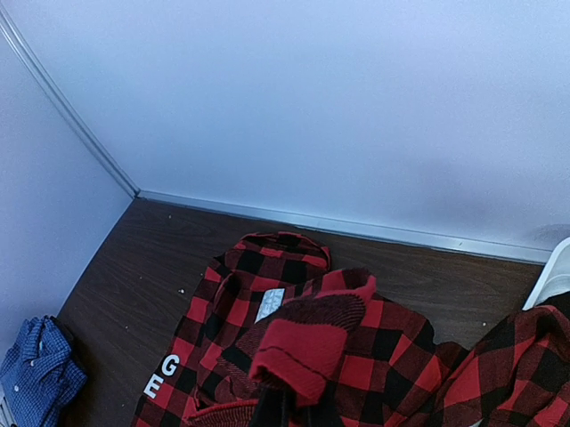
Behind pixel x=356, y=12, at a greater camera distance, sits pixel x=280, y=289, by 19 cm.
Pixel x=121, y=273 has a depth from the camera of 58 cm.
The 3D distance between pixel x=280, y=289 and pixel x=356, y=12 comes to 36 cm.
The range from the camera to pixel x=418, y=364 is 30 cm.
